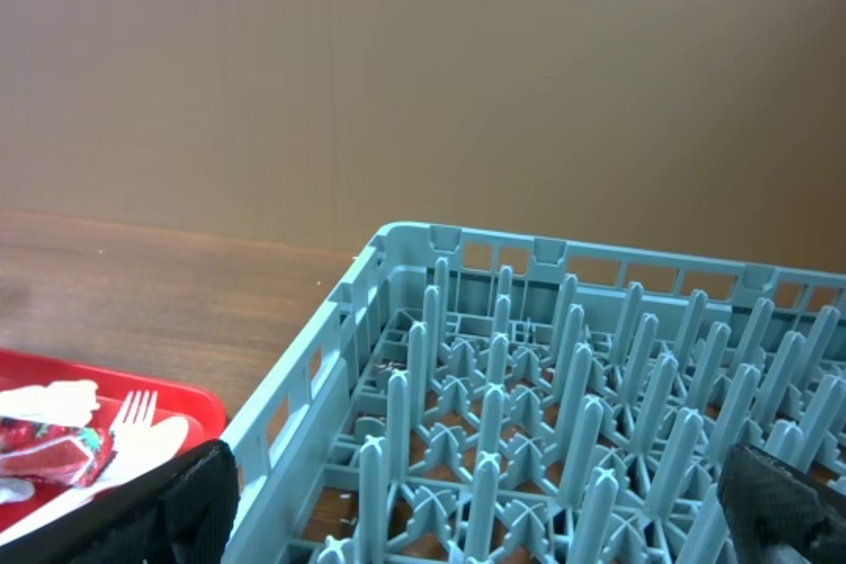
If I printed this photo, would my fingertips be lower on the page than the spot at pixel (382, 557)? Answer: No.
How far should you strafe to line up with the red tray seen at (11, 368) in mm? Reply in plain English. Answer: Roughly 344 millimetres to the left for the red tray.
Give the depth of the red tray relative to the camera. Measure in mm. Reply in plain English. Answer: Approximately 369 millimetres.
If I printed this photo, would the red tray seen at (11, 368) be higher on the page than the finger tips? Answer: Yes.
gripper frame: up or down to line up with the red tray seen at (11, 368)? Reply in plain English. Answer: In the gripper's own frame, pointing straight at the red tray seen at (11, 368) requires the gripper to move down.
